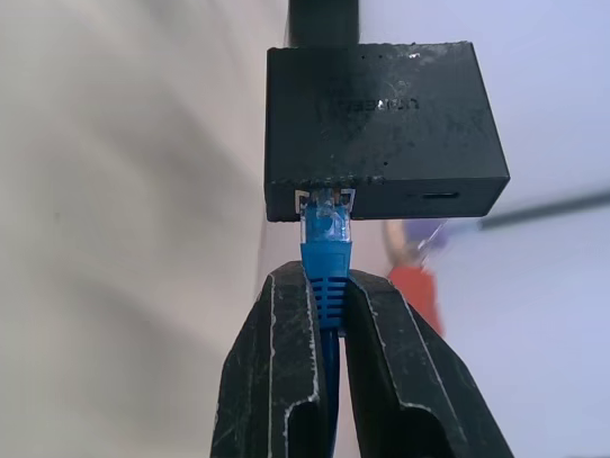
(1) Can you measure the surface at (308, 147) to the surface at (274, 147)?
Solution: 0.3 in
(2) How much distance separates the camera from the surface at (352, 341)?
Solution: 3.2 in
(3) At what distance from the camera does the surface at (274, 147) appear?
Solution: 4.2 in
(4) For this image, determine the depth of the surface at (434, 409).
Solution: 2.3 in
